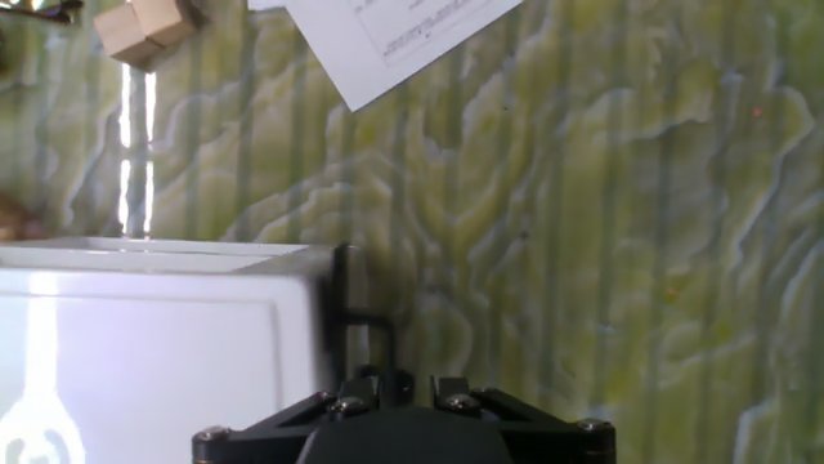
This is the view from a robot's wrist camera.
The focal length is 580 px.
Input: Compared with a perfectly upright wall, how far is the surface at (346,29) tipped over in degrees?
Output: 88
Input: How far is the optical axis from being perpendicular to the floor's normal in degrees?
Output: 86
